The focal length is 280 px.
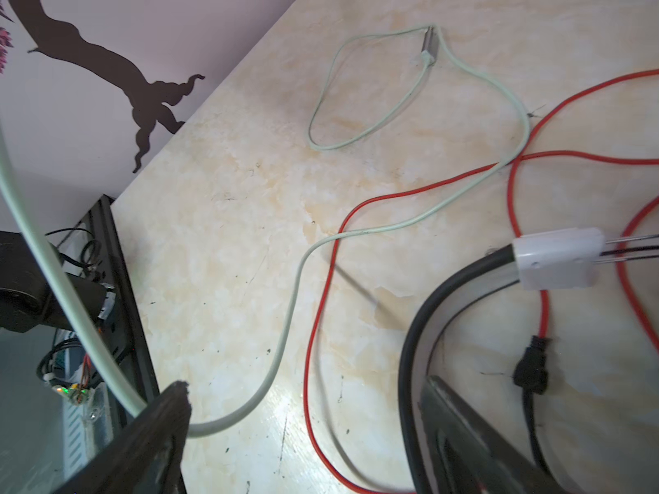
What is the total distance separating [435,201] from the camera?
0.25m

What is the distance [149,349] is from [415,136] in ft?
1.21

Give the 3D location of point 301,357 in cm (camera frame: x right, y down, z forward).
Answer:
(-2.5, 8.6, 23.6)

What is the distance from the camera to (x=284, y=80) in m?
0.44

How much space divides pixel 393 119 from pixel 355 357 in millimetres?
235

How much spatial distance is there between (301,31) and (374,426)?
57.2 centimetres

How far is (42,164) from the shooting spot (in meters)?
0.47

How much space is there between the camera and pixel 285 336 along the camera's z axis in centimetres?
24.7

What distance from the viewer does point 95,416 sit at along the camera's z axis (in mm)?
290

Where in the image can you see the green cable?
[293, 301]

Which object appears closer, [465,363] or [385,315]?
[465,363]

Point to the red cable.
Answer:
[326,284]

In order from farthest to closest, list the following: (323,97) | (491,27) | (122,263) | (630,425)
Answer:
(122,263), (323,97), (491,27), (630,425)

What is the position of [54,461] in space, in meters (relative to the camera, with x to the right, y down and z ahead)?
(-0.306, 0.223, 0.290)

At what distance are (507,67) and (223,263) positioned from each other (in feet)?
1.15

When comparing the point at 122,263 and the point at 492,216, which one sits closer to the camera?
the point at 492,216

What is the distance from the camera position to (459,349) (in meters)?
0.20

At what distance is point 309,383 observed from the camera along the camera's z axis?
0.23 meters

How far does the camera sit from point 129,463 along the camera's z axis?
6.3 cm
